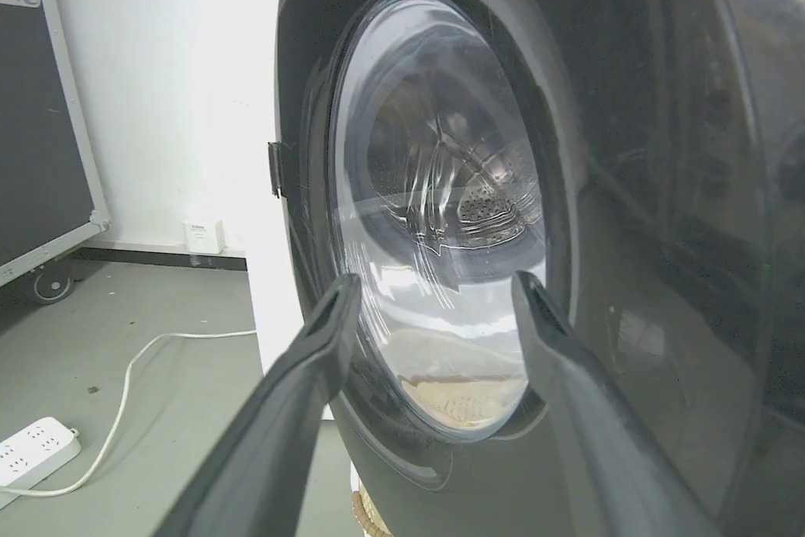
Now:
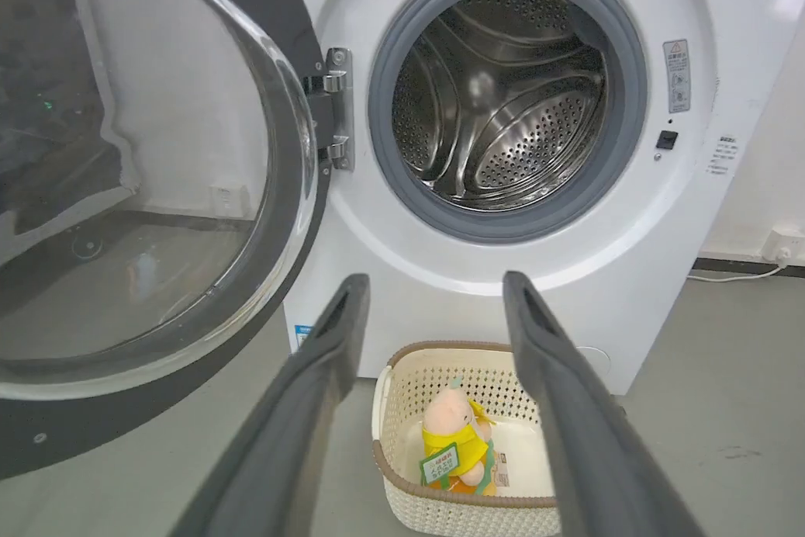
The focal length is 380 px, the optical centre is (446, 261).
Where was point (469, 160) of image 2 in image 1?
[447, 196]
